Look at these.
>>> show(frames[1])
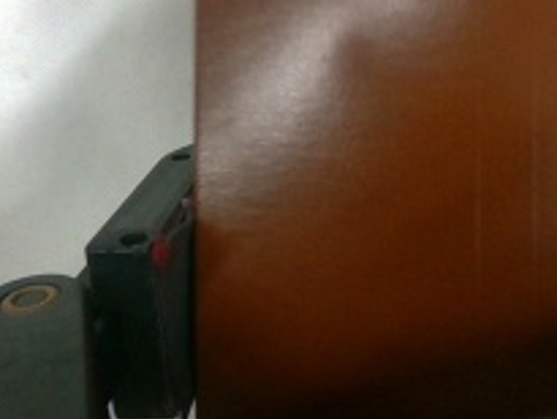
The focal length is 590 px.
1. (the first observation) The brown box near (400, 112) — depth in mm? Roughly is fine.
74
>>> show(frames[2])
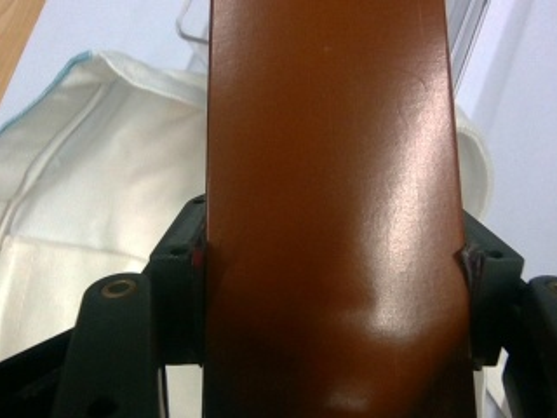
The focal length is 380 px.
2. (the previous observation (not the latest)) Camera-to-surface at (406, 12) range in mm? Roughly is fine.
73
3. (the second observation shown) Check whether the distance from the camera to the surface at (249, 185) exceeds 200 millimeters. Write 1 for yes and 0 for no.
0
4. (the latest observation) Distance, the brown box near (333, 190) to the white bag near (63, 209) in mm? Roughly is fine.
216
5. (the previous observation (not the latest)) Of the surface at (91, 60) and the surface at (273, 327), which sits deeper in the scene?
surface at (91, 60)
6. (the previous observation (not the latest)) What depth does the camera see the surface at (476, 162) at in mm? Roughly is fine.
74
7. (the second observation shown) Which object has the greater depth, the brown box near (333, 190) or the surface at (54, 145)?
surface at (54, 145)
